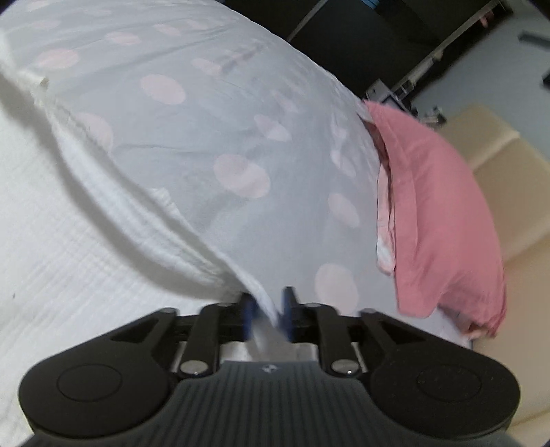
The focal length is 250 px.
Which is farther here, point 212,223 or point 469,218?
point 469,218

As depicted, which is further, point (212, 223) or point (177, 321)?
point (212, 223)

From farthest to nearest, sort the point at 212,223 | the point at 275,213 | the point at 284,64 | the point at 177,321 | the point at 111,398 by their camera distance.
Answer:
1. the point at 284,64
2. the point at 275,213
3. the point at 212,223
4. the point at 177,321
5. the point at 111,398

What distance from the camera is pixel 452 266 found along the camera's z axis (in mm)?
383

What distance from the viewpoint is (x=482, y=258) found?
0.417m

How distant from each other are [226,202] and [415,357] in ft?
0.710

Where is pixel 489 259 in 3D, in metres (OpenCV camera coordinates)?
(0.495, 0.057, 0.429)

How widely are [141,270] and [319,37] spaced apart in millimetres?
1880

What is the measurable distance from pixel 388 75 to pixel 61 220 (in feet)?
6.533

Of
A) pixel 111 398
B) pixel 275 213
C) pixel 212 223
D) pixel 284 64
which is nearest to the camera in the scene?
pixel 111 398

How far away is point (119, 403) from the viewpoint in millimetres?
40

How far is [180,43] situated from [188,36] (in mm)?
63

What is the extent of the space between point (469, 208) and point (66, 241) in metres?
0.670

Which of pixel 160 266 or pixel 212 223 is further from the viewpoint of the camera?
pixel 212 223

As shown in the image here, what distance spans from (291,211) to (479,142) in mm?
1010

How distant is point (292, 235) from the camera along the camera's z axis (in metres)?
0.280

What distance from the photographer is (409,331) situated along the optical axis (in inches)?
2.87

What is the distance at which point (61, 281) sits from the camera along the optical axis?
4.91 inches

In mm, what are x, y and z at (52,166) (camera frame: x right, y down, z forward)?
(-166, -52, 142)

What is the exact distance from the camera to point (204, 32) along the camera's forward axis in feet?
1.458

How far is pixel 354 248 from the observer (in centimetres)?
34.7

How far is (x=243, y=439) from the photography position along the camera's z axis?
0.120 feet

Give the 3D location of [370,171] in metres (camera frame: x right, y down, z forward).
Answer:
(0.228, -0.141, 0.548)
